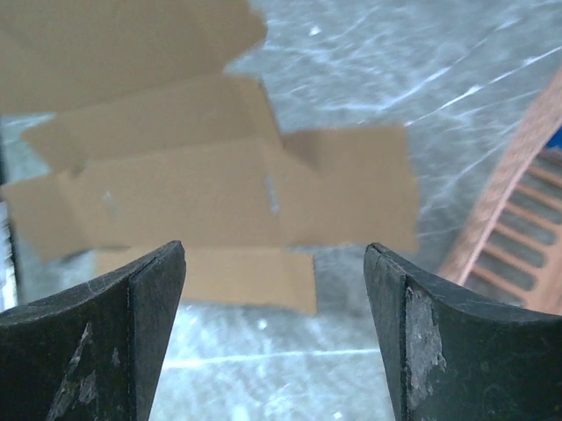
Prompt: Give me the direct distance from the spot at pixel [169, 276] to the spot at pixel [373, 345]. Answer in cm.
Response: ~23.2 centimeters

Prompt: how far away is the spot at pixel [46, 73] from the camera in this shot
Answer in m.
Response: ~0.244 meters

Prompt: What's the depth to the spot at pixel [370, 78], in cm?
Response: ~40.4 centimeters

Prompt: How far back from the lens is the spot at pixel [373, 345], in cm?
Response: ~30.1 centimeters

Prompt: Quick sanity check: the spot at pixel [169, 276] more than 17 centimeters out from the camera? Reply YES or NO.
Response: NO

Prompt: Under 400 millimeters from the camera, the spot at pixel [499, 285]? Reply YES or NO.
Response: YES

